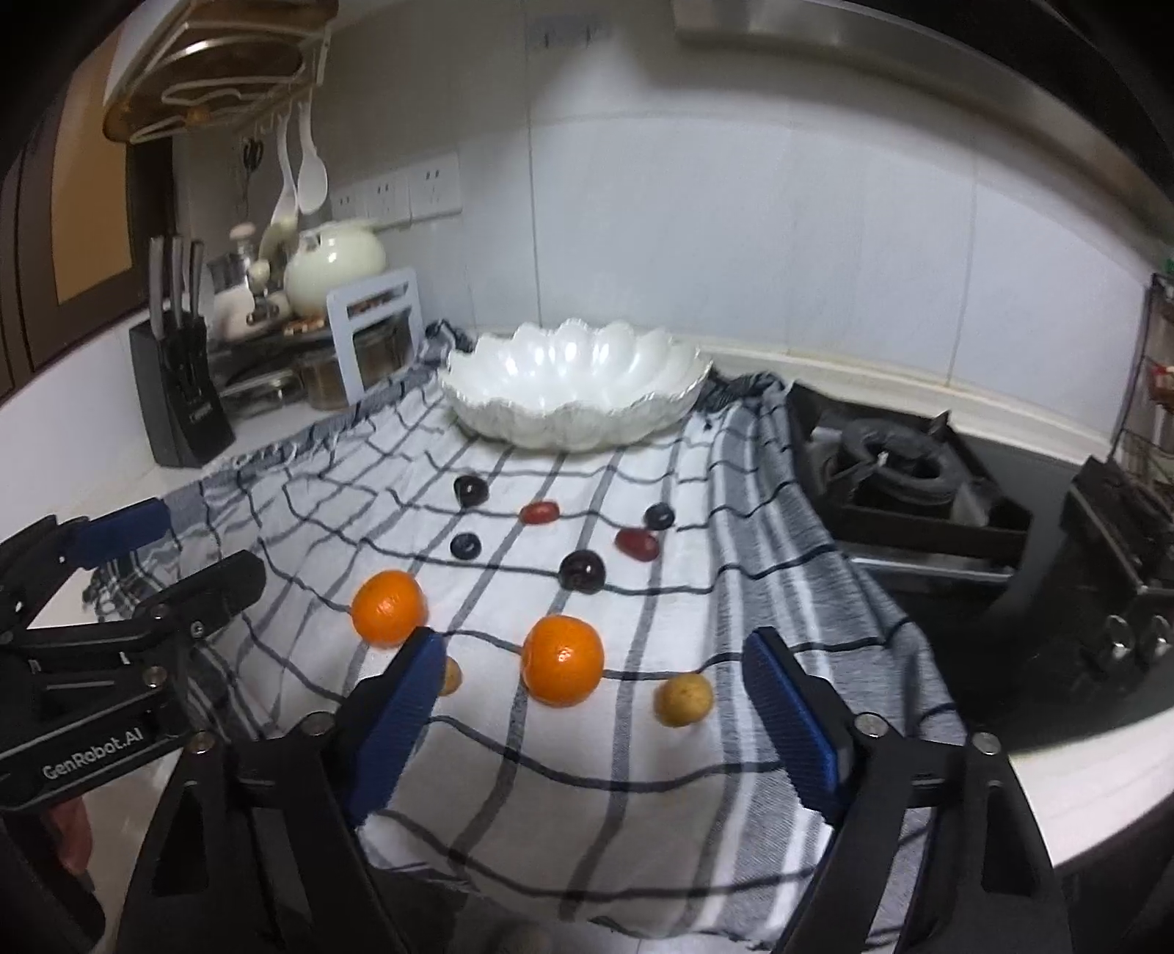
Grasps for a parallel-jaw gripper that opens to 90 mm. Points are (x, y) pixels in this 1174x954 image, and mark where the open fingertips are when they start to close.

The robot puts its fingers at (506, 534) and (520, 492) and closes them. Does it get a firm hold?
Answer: No

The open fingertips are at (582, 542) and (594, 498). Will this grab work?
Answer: No

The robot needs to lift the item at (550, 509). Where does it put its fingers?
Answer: [[533, 539], [547, 496]]

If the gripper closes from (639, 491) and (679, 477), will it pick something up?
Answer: No

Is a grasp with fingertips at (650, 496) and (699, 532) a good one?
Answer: No

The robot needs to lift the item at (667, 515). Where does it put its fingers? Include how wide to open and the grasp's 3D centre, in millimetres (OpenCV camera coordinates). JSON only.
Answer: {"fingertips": [[634, 529], [685, 511]], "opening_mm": 45, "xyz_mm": [49, 11, 330]}

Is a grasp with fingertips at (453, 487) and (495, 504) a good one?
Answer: Yes

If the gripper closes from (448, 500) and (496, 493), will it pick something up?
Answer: Yes

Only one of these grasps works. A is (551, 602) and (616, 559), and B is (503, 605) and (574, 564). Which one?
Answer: A

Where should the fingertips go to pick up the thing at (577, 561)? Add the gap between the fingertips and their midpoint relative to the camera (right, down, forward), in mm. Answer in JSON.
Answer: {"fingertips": [[528, 574], [636, 578]], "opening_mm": 69, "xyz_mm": [-8, 45, 282]}

